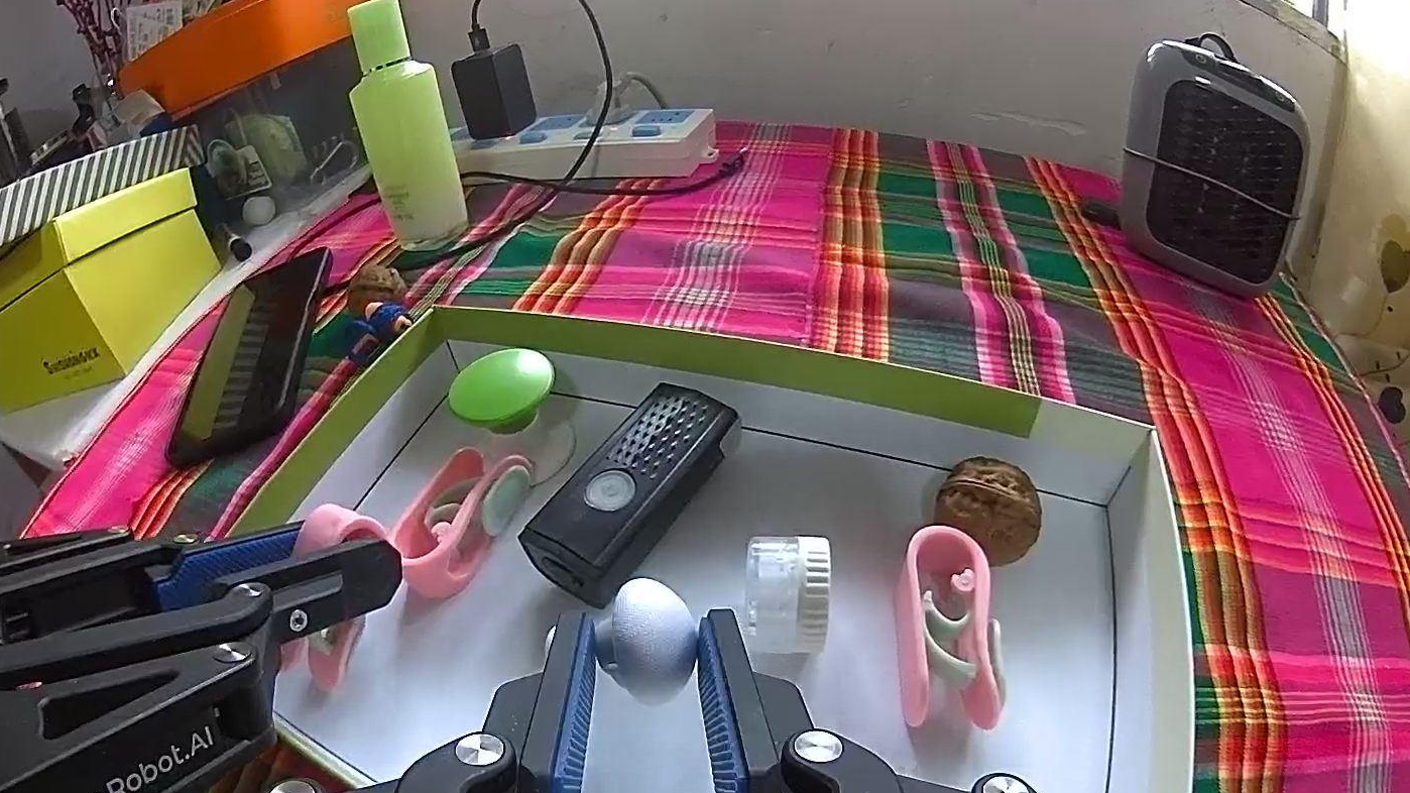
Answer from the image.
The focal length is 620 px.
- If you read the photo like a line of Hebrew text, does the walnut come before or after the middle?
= before
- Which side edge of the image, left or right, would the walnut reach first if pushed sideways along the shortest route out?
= right
